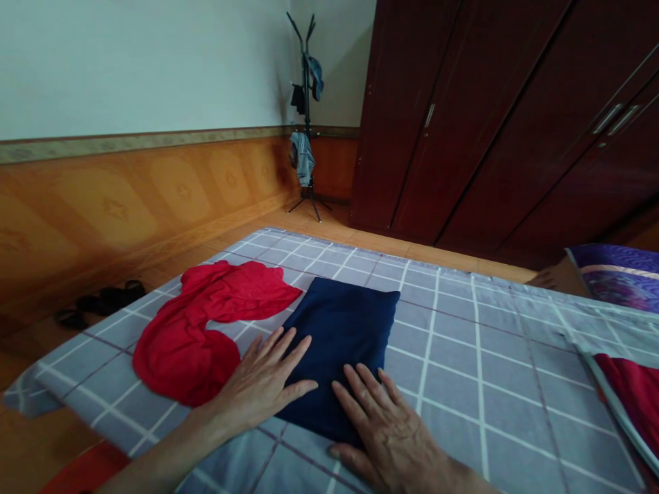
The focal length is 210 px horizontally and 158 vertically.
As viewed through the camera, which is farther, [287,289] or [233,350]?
[287,289]

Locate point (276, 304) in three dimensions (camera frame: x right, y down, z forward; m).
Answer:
(-0.107, 0.153, 0.431)

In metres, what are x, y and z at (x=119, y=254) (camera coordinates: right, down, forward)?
(-1.278, 0.059, 1.310)

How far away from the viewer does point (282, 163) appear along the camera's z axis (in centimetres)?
195.0

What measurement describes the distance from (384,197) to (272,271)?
134.7 centimetres

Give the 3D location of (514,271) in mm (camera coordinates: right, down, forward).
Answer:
(1222, 213, 1418)

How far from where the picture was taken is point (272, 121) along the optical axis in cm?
170.6

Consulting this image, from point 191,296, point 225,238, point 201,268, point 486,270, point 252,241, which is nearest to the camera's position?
point 191,296

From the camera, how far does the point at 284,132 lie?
1.877 metres

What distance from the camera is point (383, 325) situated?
36.7cm

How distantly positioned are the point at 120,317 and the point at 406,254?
1567 millimetres

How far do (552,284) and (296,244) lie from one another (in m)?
1.206

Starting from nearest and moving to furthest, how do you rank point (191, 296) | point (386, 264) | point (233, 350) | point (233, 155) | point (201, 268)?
point (233, 350) → point (191, 296) → point (201, 268) → point (386, 264) → point (233, 155)

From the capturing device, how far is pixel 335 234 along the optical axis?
74.12 inches

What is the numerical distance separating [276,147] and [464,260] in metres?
1.941

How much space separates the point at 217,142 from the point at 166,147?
0.328 metres

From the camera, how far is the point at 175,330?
34.5 cm

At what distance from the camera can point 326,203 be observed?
91.43 inches

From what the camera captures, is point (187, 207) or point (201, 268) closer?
point (201, 268)

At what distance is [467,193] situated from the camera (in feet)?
4.329

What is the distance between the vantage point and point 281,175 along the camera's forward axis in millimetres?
2018

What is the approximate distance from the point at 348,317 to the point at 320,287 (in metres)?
0.109

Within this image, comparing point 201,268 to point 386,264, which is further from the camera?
point 386,264
